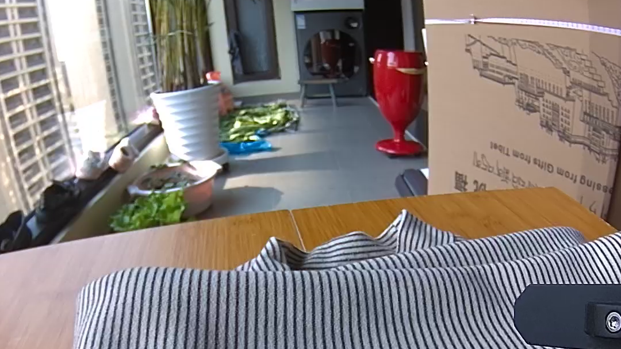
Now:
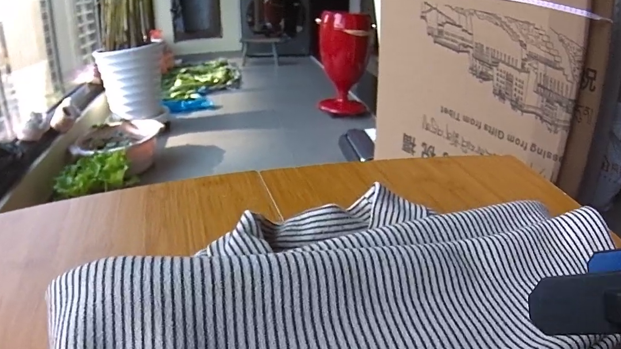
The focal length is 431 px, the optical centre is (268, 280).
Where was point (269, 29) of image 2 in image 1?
[327, 69]
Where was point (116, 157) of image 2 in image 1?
[173, 198]
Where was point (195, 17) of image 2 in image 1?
[252, 59]
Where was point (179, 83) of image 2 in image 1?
[238, 124]
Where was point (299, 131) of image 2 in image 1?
[356, 172]
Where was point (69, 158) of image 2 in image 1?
[127, 197]
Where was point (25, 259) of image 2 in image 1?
[54, 291]
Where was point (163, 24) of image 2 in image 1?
[221, 66]
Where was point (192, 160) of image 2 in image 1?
[250, 201]
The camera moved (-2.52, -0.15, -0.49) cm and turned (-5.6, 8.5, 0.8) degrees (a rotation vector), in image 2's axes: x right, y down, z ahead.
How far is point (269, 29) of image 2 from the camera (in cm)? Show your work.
Same point in image 1: (327, 69)
Lens distortion: too large to triangulate
Depth ≈ 319.1 cm
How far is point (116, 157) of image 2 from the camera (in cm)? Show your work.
Same point in image 1: (173, 198)
Lens distortion: too large to triangulate
Depth ≈ 128.7 cm
